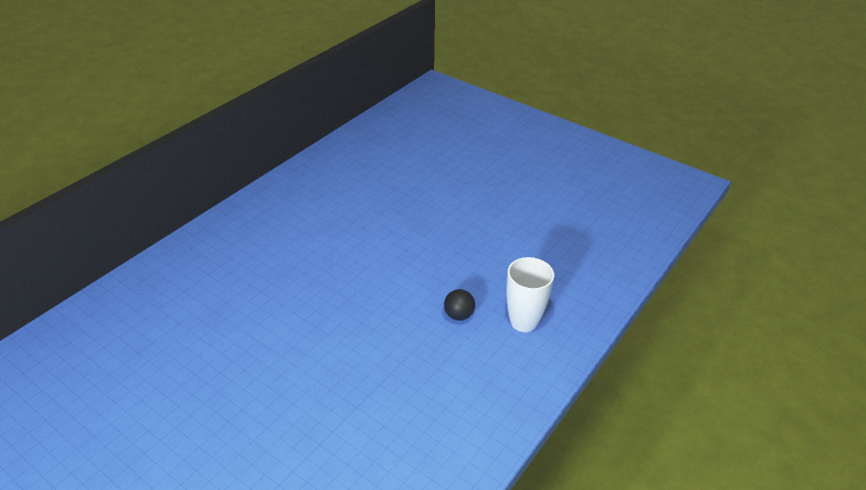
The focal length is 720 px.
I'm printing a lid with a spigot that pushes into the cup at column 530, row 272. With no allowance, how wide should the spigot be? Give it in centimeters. 7 centimeters
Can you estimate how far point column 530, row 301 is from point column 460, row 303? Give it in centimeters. 12 centimeters
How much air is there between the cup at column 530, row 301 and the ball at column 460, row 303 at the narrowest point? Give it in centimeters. 5 centimeters
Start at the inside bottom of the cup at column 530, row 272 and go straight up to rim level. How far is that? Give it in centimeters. 11 centimeters
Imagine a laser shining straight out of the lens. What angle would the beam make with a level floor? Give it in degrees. 42°
